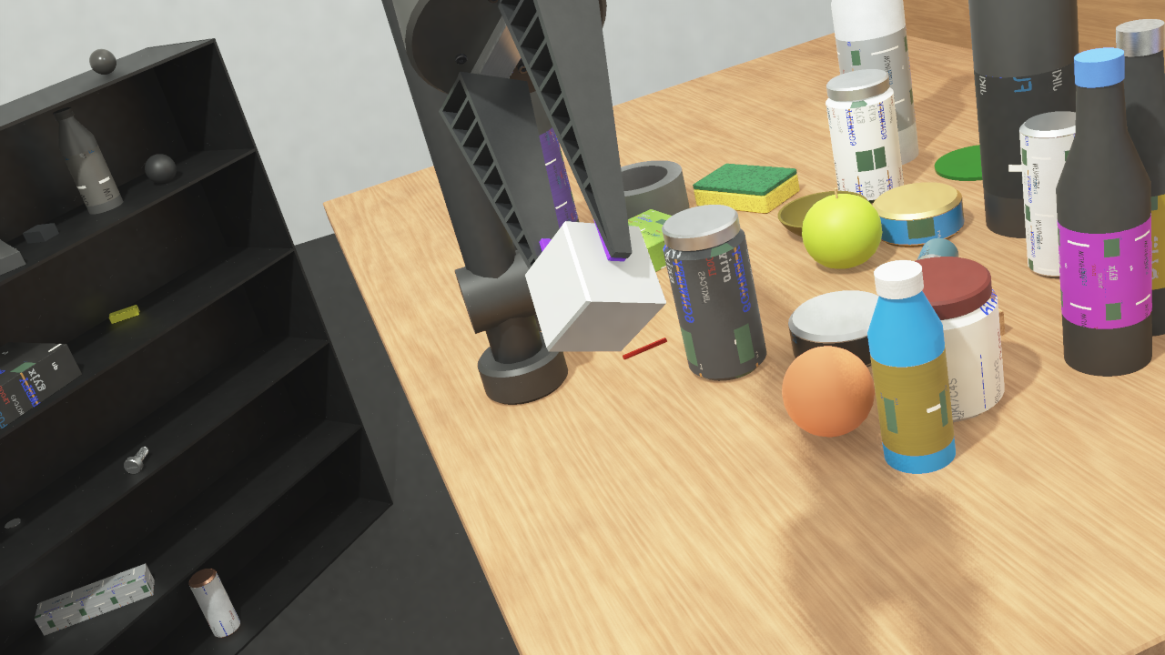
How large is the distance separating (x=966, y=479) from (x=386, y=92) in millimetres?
3563

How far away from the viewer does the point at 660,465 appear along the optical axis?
840mm

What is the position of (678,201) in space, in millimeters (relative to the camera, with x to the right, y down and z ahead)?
(110, -144, 1261)

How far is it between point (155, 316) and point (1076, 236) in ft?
5.421

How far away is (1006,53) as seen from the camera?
3.128 ft

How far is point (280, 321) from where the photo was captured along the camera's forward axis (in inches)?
90.00

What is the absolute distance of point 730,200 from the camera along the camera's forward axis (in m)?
1.248

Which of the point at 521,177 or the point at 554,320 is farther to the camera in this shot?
the point at 521,177

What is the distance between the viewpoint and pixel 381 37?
12.967ft

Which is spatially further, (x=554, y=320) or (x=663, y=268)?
(x=663, y=268)

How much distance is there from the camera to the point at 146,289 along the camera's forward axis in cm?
210.2

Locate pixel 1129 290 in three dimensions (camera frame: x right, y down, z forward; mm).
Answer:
(382, -26, 772)

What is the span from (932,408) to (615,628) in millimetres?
254

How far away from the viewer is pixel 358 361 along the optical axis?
311.7cm

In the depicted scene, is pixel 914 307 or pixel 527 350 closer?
pixel 914 307

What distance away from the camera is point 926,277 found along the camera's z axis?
792 mm

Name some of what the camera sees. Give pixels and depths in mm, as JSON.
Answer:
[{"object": "can", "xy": [919, 214], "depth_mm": 1046}, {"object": "ball", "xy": [828, 391], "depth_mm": 781}]

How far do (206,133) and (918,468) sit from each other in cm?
171.4
